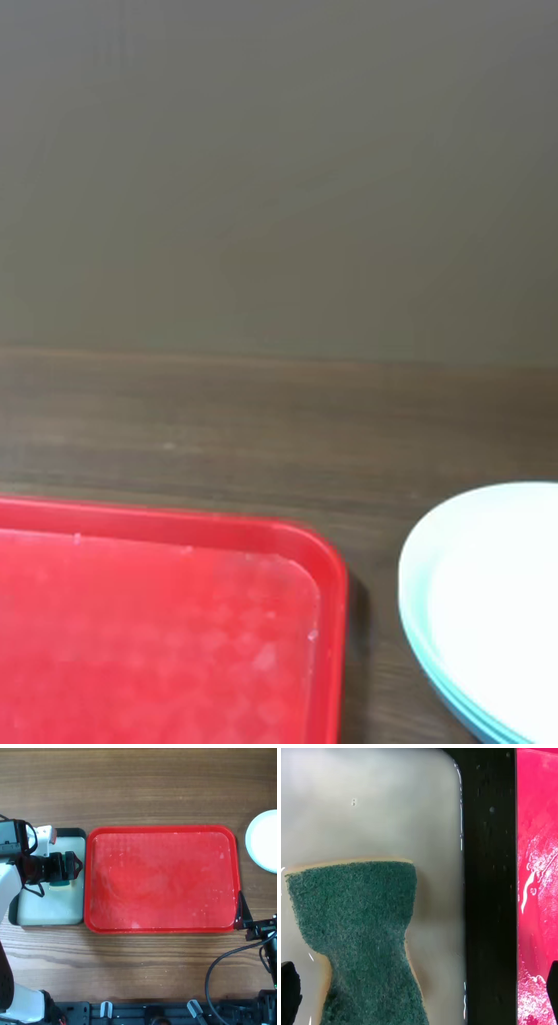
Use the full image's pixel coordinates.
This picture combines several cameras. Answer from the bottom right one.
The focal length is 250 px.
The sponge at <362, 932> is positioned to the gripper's left.
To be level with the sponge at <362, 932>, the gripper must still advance 19 mm.
